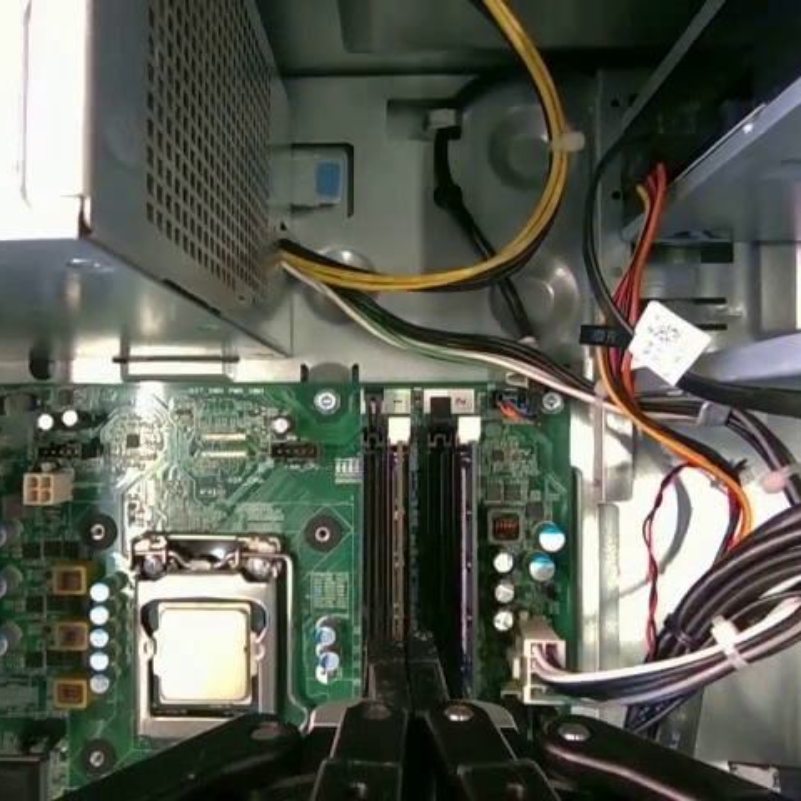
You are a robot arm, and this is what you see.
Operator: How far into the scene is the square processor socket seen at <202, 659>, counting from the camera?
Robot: 21.0cm
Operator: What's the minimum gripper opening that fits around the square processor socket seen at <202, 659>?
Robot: 3.1cm
